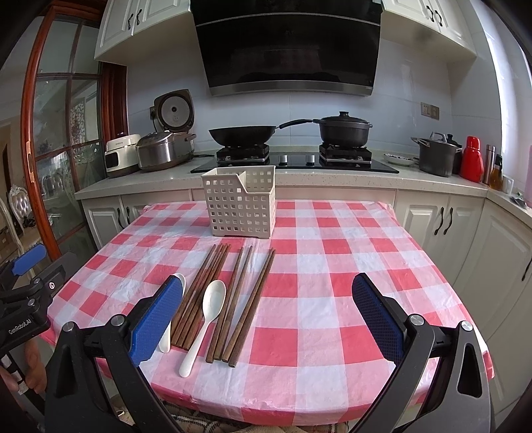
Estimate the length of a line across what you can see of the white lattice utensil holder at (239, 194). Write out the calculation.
True size ≈ 16.2 cm
Edges: (238, 167), (240, 236)
Size in pixels = √((240 − 238)² + (236 − 167)²) = 69 px
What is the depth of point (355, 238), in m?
0.435
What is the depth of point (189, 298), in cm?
29.2
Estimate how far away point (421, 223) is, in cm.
66.9
